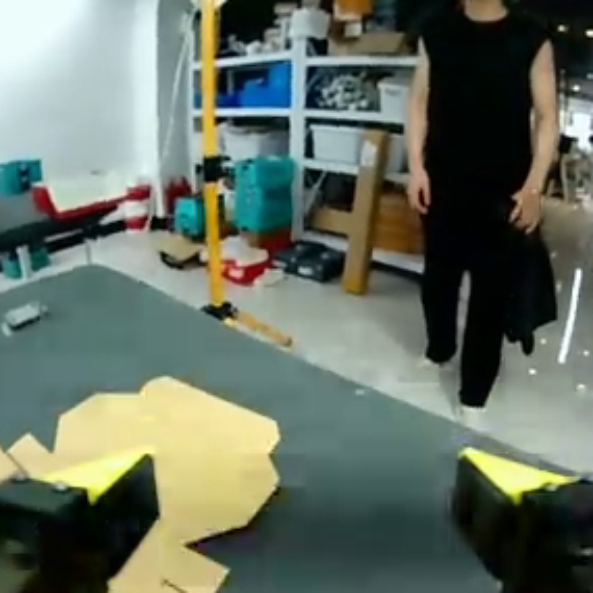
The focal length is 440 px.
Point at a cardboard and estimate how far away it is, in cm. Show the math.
Location: (377, 140)
Edges: (353, 291), (377, 129)
Size in pixels = √((377 − 353)² + (291 − 129)²) = 164 px
True size ≈ 97.9 cm
Depth = focal length × true size ÷ size in pixels = 440 × 97.9 ÷ 164 = 262.7 cm
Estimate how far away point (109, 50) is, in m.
2.955
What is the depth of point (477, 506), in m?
0.087
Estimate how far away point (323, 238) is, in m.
3.137
